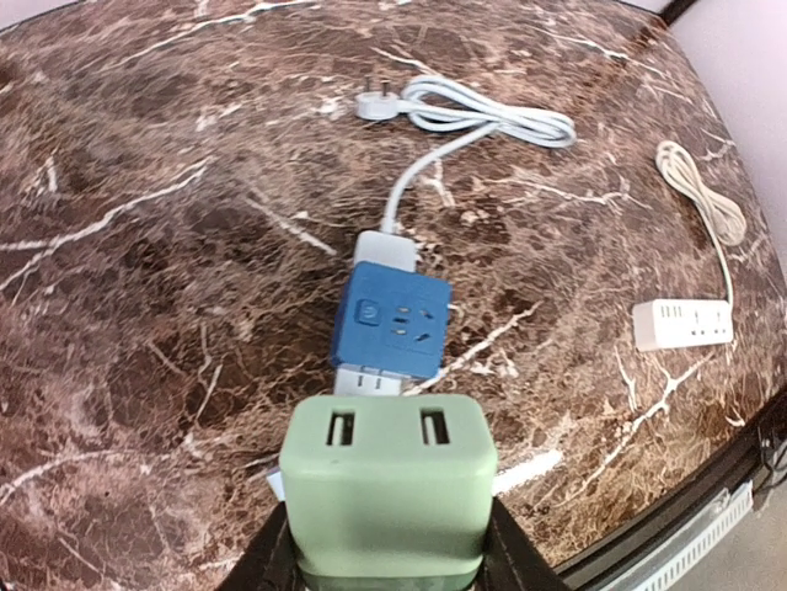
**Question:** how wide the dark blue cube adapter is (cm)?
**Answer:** Approximately 6.3 cm

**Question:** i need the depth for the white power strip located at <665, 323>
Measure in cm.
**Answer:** Approximately 35.7 cm

